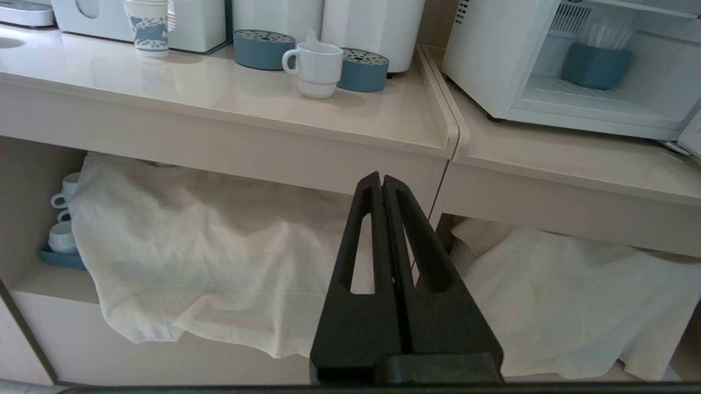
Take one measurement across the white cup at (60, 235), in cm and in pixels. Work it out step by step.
Physical size ≈ 6.7 cm
Opposite edges: (58, 224), (64, 252)
Size in the image = √((64 - 58)² + (252 - 224)²) = 29 px
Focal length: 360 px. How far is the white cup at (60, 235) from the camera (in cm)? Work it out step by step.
Depth = focal length × physical size / size in the image = 360 × 6.7 / 29 = 83.2 cm
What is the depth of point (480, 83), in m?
0.650
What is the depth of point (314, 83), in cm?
56.2
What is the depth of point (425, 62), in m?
0.811
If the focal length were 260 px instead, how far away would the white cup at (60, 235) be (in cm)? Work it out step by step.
Depth = focal length × physical size / size in the image = 260 × 6.7 / 29 = 60.1 cm
